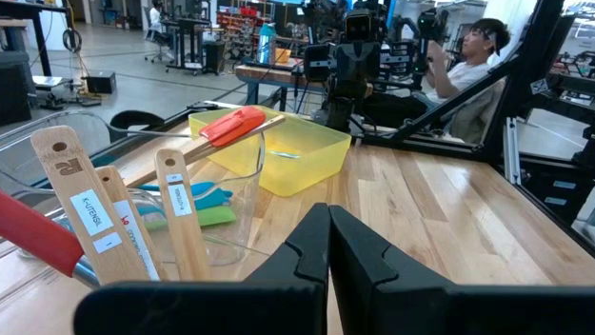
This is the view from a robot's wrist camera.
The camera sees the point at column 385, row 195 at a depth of 53.5 cm.
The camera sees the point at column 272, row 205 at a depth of 46.6 cm.
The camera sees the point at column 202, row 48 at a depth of 433.6 cm.
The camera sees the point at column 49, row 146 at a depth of 16.1 cm.
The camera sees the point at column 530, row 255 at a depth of 41.5 cm.
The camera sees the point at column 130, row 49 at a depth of 459.0 cm.
